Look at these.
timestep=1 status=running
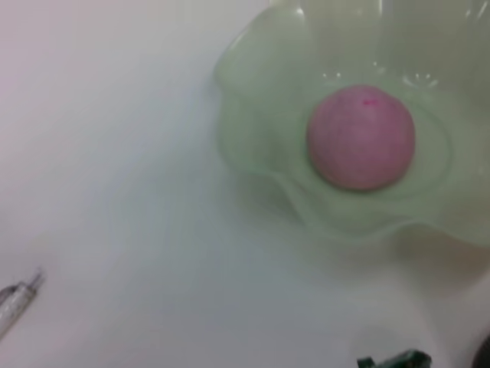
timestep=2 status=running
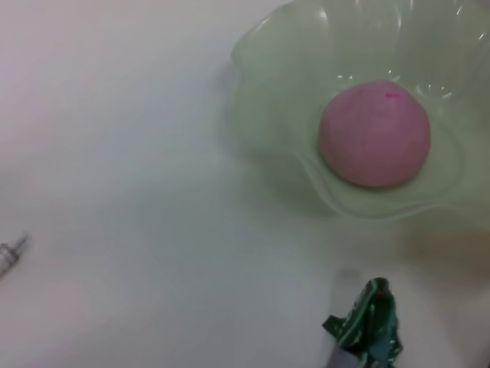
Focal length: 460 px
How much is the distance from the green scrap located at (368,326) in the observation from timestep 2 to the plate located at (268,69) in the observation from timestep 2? 6.8 inches
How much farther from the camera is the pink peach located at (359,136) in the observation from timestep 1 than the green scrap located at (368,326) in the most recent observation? 2.6 inches
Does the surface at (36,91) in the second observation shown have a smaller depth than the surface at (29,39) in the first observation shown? yes
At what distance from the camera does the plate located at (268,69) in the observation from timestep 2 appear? 11.8 inches
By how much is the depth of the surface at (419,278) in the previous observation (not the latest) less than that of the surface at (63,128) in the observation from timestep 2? 2.0 inches
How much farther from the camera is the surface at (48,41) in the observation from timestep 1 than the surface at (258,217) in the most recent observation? 5.6 inches
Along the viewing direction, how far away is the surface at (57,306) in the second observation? 9.0 inches
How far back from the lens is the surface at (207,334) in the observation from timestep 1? 9.8 inches
